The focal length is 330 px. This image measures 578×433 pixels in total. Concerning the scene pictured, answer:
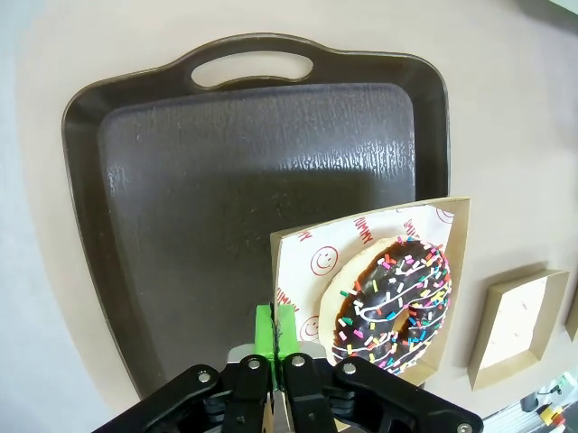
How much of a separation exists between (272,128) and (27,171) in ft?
0.710

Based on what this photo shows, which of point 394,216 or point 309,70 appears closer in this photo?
point 394,216

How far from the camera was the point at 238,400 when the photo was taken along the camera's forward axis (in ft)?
0.265

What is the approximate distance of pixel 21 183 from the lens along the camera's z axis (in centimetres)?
22.3

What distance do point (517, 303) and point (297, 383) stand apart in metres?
0.378

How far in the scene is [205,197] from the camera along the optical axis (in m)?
0.247

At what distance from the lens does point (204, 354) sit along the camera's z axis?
286 millimetres

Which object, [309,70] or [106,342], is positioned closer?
[309,70]

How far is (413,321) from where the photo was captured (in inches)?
6.49

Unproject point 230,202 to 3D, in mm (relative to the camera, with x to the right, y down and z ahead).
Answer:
(-40, -16, 250)

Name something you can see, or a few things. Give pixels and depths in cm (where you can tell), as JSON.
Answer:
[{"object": "probably flimsy box", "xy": [456, 271]}, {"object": "soft sprinkled donut", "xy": [417, 289], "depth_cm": 15.8}]

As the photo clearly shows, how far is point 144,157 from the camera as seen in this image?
9.18 inches

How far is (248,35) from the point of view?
18.3 centimetres

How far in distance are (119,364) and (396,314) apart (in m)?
0.274

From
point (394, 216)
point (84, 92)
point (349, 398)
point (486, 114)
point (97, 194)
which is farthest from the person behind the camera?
point (486, 114)

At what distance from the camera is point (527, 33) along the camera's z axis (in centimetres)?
23.8

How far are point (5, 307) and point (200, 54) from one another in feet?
1.048

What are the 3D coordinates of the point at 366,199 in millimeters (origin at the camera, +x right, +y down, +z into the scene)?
(68, -19, 261)
